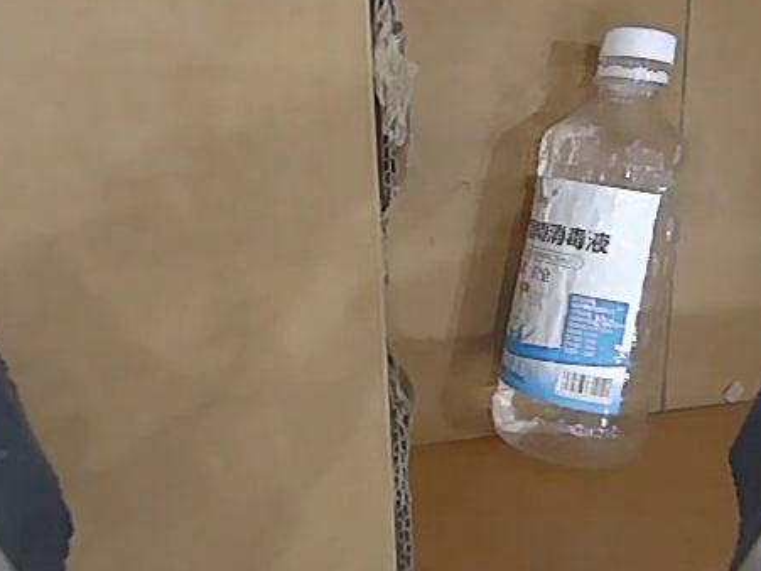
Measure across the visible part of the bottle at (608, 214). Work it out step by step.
Physical size ≈ 18.2 cm
Opposite edges: (562, 464), (644, 27)
Size in pixels = sqrt((644 - 562)^2 + (464 - 27)^2) = 445 px
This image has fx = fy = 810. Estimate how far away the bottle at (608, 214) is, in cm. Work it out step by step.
Distance from the camera = focal length * physical size / size in pixels = 810 * 18.2 / 445 = 33.1 cm
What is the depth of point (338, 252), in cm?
18.3
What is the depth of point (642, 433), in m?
0.349
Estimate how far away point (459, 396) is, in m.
0.376
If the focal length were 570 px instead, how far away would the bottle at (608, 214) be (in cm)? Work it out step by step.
Distance from the camera = focal length * physical size / size in pixels = 570 * 18.2 / 445 = 23.3 cm
